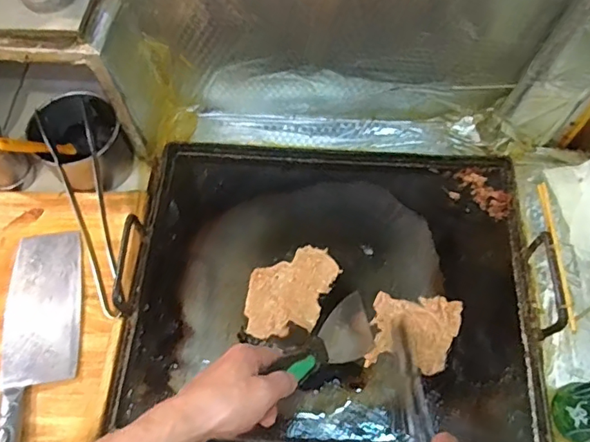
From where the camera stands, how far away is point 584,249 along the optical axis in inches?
26.77

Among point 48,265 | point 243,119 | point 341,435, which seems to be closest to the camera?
point 341,435

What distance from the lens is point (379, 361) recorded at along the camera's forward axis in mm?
610

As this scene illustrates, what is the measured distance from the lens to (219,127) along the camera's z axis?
30.40 inches

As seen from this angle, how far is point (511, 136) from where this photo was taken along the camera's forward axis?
67.9 centimetres

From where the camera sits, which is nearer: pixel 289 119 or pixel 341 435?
pixel 341 435

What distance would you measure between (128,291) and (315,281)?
0.233 m

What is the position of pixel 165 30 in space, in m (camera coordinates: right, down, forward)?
(-0.164, -0.240, 0.642)

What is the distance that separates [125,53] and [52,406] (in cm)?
41.3

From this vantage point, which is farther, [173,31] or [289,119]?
[289,119]

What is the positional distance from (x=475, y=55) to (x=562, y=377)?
40.9cm

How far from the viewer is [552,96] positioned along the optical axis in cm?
62.7

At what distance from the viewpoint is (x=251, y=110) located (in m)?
0.757

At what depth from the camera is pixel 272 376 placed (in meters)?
0.450

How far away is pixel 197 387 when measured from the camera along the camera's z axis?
1.345ft

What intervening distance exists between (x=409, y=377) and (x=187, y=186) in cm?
52.0

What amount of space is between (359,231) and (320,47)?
0.246m

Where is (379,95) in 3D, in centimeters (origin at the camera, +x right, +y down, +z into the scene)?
(12.2, -18.1, 72.9)

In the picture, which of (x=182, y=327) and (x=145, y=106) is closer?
(x=182, y=327)

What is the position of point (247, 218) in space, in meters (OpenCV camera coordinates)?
(-0.063, -0.003, 0.678)

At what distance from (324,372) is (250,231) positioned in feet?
0.669

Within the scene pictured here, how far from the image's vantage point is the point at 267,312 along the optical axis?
2.078 ft

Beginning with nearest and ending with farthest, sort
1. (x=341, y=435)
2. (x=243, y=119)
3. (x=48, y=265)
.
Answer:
1. (x=341, y=435)
2. (x=48, y=265)
3. (x=243, y=119)
